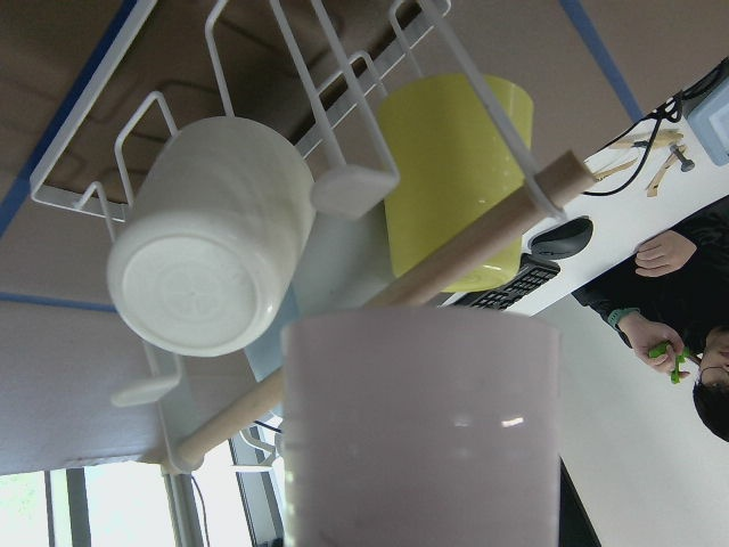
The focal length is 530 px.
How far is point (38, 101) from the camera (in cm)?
26.7
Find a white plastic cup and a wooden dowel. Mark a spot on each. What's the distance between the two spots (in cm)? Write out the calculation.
White plastic cup: pixel (206, 253), depth ≈ 16.1 cm
Wooden dowel: pixel (565, 177), depth ≈ 16.2 cm
Offset across the image ≈ 11.2 cm
Depth offset = 16.2 - 16.1 = 0.1 cm
Total distance = √(offset across the image² + depth offset²) = √(11.2² + 0.1²) = 11.2 cm
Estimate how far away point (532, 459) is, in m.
0.101
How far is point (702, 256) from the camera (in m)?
1.108
